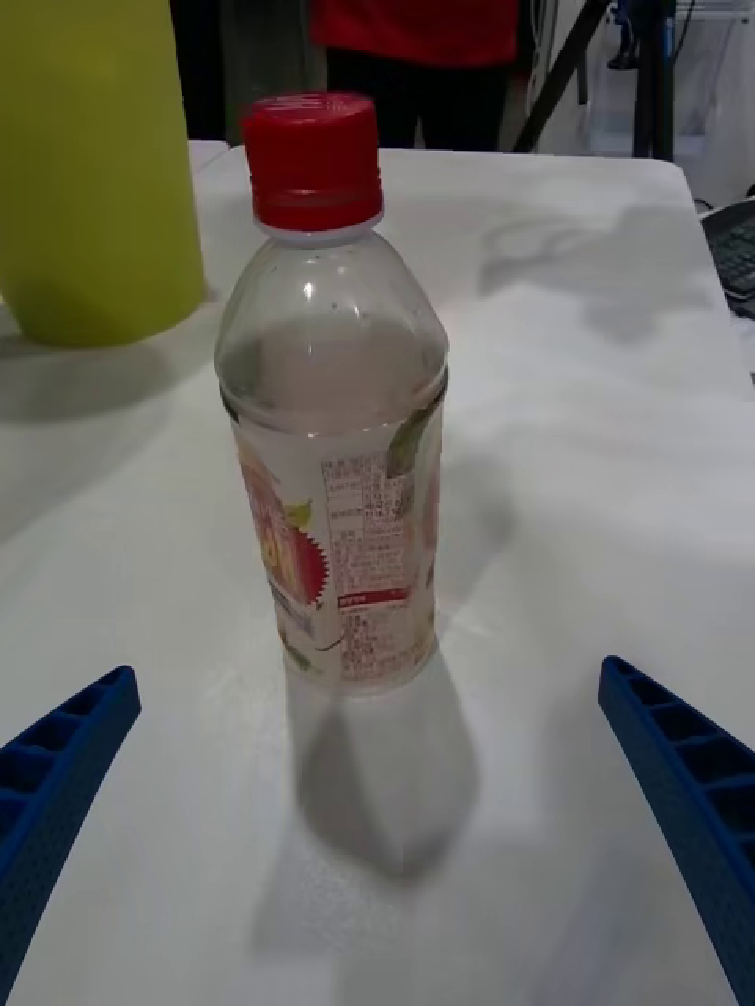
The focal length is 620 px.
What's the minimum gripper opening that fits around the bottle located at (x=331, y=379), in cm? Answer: 6.2
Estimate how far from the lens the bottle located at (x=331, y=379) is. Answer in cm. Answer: 15.7
